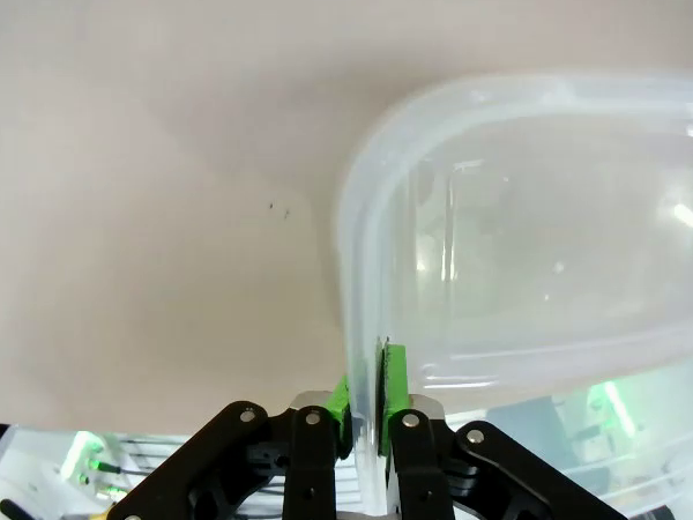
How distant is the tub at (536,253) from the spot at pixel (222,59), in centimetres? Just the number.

17.7

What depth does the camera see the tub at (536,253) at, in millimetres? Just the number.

197

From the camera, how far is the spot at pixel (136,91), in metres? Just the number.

0.173

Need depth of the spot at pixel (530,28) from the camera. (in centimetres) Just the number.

15.6

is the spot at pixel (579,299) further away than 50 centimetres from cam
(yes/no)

No.

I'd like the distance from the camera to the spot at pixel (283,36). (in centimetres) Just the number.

16.3

